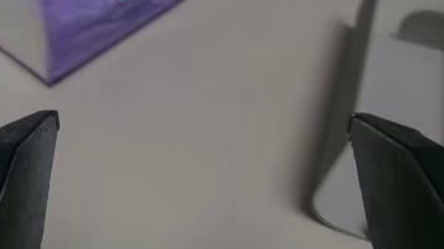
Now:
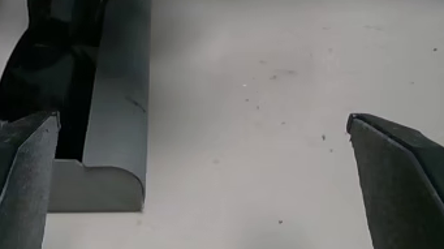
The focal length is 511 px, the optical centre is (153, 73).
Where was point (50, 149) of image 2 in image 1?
on the gripper
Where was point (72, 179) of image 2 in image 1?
out of view
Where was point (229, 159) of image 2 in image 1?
out of view
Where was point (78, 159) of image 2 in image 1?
out of view
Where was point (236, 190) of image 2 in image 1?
out of view
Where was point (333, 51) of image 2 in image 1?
out of view
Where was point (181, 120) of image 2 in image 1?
out of view
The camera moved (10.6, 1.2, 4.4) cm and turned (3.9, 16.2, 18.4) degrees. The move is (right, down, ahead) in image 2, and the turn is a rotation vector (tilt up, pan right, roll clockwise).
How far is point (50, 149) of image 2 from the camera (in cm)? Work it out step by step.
Match in image 1: it moves with the camera, so can't triangulate
Depth ≈ 11.5 cm
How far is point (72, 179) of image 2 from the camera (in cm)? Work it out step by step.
Match in image 1: out of view, so can't triangulate
Depth ≈ 17.7 cm
